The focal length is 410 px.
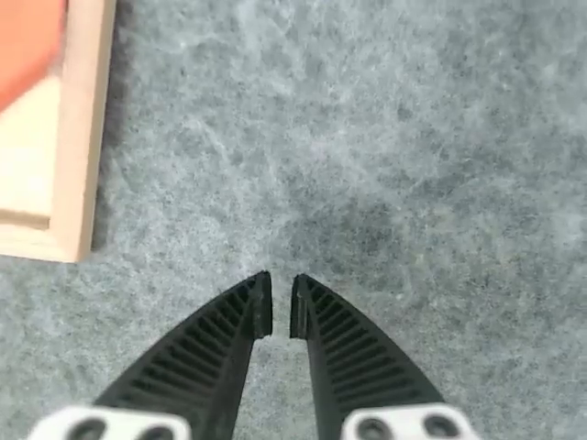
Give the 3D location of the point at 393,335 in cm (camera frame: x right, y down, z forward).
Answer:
(3.3, 4.2, 15.0)

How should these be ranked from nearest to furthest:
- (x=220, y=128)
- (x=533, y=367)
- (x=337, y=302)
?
(x=337, y=302), (x=220, y=128), (x=533, y=367)

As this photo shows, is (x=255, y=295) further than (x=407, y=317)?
No

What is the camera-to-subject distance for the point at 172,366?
0.291ft

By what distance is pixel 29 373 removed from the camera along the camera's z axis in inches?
5.63

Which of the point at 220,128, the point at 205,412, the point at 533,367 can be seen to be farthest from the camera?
the point at 533,367

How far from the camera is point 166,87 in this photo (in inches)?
5.21

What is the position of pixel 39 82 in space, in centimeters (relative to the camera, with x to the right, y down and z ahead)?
(-8.1, -4.2, 12.8)

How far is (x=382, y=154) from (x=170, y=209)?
2.90 inches

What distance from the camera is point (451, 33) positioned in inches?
5.38

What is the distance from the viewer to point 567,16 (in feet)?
0.455

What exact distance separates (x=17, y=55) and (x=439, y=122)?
0.132 m

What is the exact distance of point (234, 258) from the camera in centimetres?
14.2

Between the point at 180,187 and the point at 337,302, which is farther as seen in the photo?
the point at 180,187

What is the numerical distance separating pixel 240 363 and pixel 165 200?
0.209 ft

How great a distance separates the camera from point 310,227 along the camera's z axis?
14.2cm

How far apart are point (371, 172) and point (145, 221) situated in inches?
3.07

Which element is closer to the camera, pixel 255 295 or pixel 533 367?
pixel 255 295

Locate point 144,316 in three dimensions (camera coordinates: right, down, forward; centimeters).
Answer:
(-5.4, 3.3, 14.3)

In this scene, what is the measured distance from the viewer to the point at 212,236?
141 mm

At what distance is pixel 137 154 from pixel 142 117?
0.47 inches

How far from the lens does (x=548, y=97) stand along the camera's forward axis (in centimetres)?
14.2

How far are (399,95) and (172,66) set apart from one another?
74 mm
